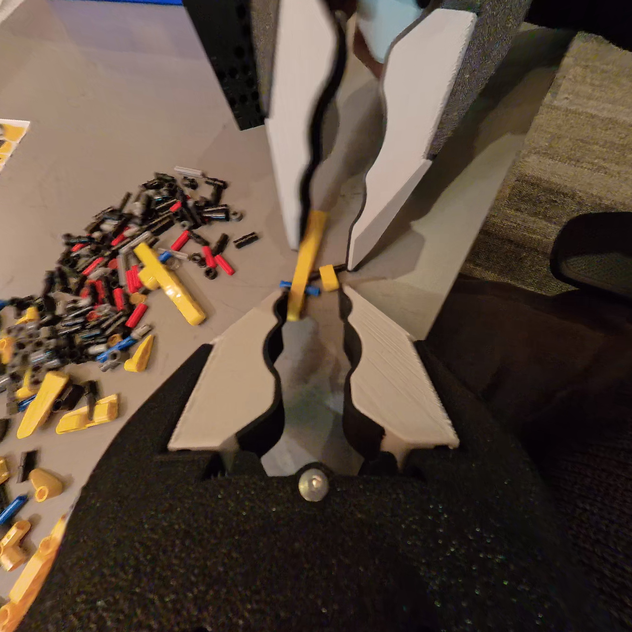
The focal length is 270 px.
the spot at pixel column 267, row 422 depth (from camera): 6.9 centimetres.
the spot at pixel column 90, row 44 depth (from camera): 25.9 centimetres.
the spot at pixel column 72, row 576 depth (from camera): 4.3 centimetres.
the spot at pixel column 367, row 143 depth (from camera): 18.1 centimetres.
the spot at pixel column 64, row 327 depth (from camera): 17.0 centimetres.
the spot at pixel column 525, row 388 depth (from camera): 21.9 centimetres.
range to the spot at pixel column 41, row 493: 14.1 centimetres.
